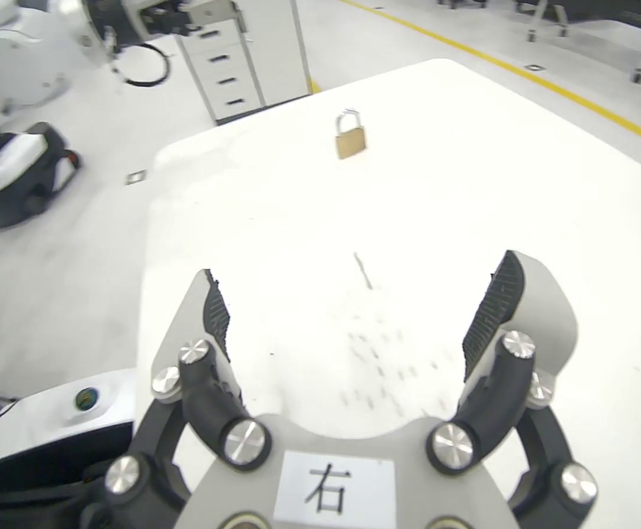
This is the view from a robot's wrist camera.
Input: Is the surface at x=549, y=163 located more distant from the camera compared to the surface at x=91, y=203? Yes or no?
Output: no
Input: How far does the surface at x=68, y=203 lie from the point of view of this shot in feet? Roughly is fine.
Output: The depth is 6 feet.
Input: Which is nearer to us in this shot, the surface at x=227, y=78 or the surface at x=623, y=111?
Output: It's the surface at x=623, y=111.
Input: please estimate depth for the surface at x=89, y=199
(Unit: feet) Roughly is fine.
Output: It's 6 feet away.
Input: what is distance of the surface at x=525, y=20 to the camera
(Unit: feet) Roughly is fine.
Output: That's 8 feet.
Input: Kindly provide the distance between the surface at x=89, y=199 and the surface at x=549, y=163. (Unit: feet) Roughly is fine.
Output: Somewhere around 8 feet.
